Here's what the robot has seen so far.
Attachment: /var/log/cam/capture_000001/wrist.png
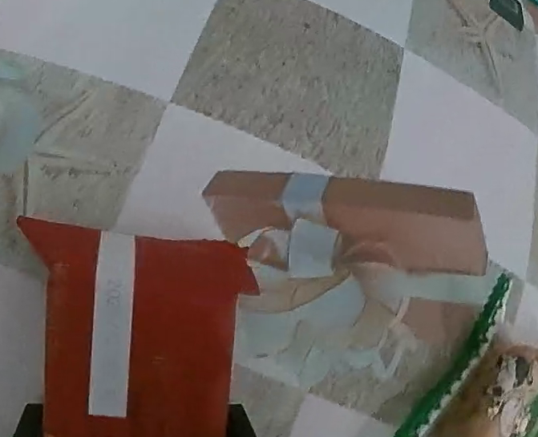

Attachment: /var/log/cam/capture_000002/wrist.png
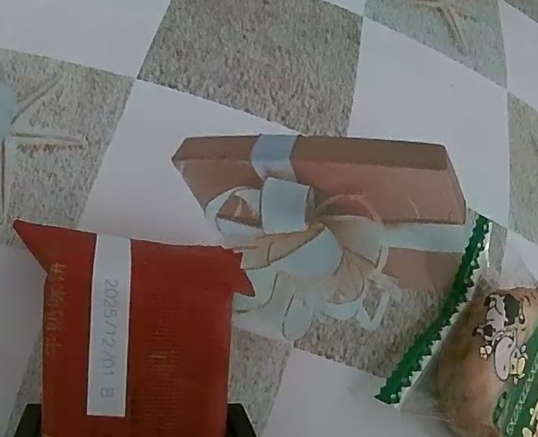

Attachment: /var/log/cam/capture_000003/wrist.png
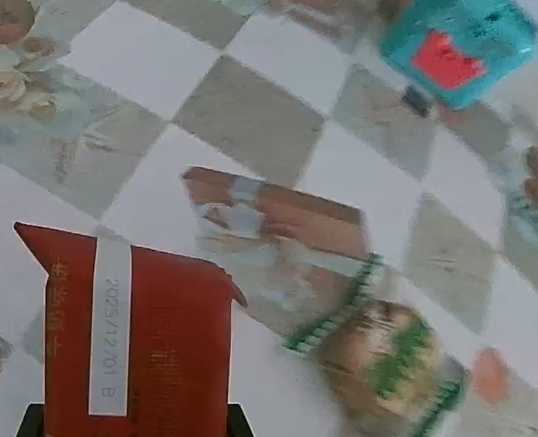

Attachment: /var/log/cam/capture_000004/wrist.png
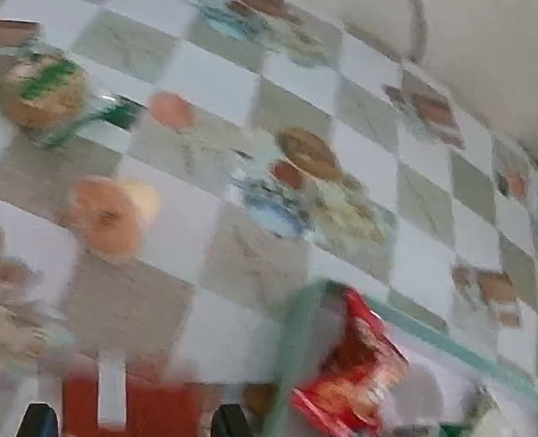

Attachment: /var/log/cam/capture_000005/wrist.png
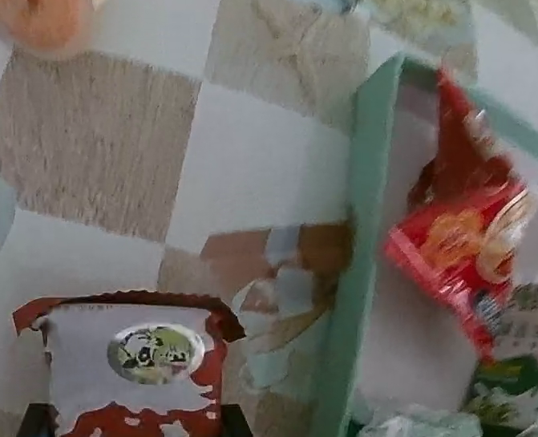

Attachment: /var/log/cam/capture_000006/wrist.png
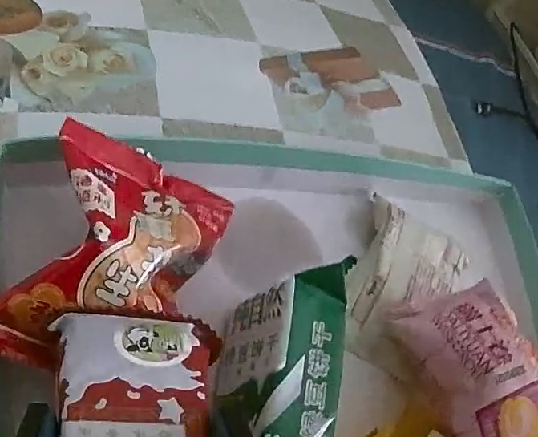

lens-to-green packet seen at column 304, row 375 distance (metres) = 0.149
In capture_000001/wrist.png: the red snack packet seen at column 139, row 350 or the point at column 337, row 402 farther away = point at column 337, row 402
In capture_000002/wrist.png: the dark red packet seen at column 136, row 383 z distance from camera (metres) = 0.093
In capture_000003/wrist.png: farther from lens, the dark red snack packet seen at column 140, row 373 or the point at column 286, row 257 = point at column 286, row 257
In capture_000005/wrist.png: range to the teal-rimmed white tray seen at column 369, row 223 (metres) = 0.150
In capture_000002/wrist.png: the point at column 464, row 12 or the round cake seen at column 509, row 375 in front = round cake seen at column 509, row 375
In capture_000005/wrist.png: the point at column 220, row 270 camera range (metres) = 0.153
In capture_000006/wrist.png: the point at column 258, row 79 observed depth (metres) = 0.266
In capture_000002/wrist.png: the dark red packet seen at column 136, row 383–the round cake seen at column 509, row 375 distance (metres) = 0.101
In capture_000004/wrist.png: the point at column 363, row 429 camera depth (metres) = 0.246
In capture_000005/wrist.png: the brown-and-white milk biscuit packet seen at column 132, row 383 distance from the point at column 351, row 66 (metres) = 0.153
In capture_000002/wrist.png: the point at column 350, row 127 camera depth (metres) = 0.155
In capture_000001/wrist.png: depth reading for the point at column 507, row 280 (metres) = 0.138
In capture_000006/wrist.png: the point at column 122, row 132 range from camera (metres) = 0.212
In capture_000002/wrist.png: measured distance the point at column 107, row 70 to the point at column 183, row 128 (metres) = 0.030
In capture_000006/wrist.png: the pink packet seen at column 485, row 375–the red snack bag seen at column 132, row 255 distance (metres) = 0.137
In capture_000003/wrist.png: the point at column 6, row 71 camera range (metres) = 0.203
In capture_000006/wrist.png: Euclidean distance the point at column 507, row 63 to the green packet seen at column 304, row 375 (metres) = 0.460
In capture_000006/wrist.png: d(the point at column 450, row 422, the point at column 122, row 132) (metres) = 0.185
